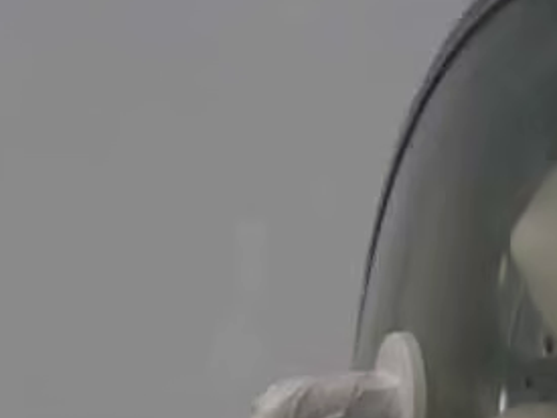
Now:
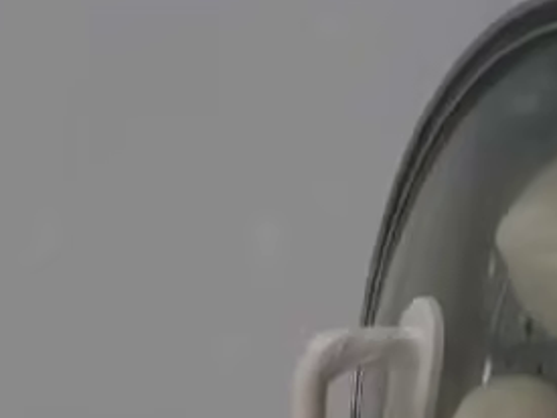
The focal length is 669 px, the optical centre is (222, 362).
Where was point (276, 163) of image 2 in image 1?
[250, 162]
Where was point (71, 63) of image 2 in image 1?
[16, 70]
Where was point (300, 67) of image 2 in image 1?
[269, 54]
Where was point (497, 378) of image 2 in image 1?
[515, 408]
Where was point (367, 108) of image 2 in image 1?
[346, 93]
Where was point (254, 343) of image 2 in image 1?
[239, 363]
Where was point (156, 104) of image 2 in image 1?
[113, 108]
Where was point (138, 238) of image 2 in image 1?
[104, 257]
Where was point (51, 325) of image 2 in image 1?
[15, 360]
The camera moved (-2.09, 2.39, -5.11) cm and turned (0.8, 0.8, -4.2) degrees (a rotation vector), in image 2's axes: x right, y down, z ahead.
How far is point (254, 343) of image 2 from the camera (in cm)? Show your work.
Match in image 1: (239, 363)
Lens distortion: small
With the camera's turn undone = (239, 363) rotated by (-0.8, -0.8, 4.2) degrees = (229, 373)
Parallax in y = 373 - 343 = 30 px
Pixels from centre = 373 - 362 = 11 px
Depth = (focal length * move down - pixels from centre * move ahead) / parallax = (669 * 2.39 - 11 * (-5.11)) / 30 = (1598.91 - (-56.21)) / 30 = 1655.12 / 30 = 55.2 cm
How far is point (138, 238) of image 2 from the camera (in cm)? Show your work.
Match in image 1: (104, 257)
Lens distortion: small
With the camera's turn undone = (104, 257) rotated by (-0.8, -0.8, 4.2) degrees = (102, 258)
Parallax in x = 102 - 138 = -36 px
Pixels from centre = 102 - 222 = -120 px
Depth = (focal length * move right - pixels from centre * move ahead) / parallax = (669 * (-2.09) - (-120) * (-5.11)) / (-36) = (-1398.21 - 613.2) / (-36) = -2011.41 / (-36) = 55.9 cm
